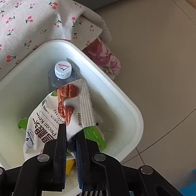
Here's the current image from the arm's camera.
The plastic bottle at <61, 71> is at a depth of 0.26 m.
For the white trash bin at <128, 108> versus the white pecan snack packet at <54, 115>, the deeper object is the white trash bin.
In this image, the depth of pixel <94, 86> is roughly 0.27 m.
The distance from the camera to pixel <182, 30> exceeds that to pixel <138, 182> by 0.49 m.
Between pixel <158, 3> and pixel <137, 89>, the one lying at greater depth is pixel <158, 3>.
